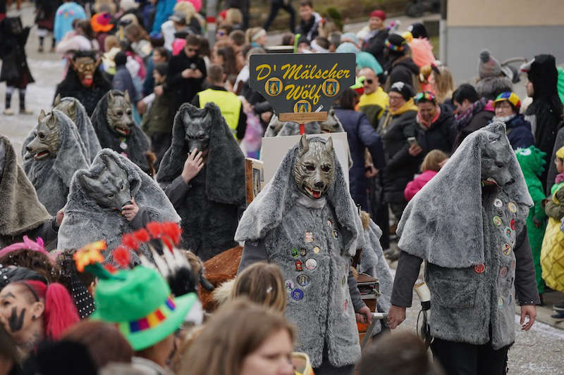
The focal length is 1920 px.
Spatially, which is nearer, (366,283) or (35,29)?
(366,283)

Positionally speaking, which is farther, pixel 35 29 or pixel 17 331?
pixel 35 29

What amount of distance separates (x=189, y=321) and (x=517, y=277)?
5.02 m

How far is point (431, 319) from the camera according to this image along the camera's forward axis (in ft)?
39.8

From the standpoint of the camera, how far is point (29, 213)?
1353 centimetres

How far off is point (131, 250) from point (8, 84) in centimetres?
2573

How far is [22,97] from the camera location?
123 ft

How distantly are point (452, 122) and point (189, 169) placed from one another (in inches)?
282

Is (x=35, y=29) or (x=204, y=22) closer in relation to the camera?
(x=204, y=22)

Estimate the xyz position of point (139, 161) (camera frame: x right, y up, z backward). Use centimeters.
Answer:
(-134, 24, -1800)

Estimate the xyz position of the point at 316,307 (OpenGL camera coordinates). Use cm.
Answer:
(20, -68, -1092)

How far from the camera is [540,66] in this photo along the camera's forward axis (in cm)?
1994

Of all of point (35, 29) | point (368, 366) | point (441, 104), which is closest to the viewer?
point (368, 366)

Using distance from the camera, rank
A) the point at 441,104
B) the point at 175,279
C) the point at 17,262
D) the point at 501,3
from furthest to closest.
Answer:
the point at 501,3 > the point at 441,104 > the point at 17,262 > the point at 175,279

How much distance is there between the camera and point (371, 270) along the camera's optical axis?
13.3 meters

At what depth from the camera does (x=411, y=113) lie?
2245 centimetres

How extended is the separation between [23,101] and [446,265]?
87.5ft

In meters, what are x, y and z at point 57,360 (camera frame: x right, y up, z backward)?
(-0.63, -0.49, -5.41)

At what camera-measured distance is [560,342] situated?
1614 cm

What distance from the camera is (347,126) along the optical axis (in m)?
21.2

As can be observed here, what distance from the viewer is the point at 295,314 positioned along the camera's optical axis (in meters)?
10.9

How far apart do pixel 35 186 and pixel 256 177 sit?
2659mm

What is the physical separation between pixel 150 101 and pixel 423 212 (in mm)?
16914
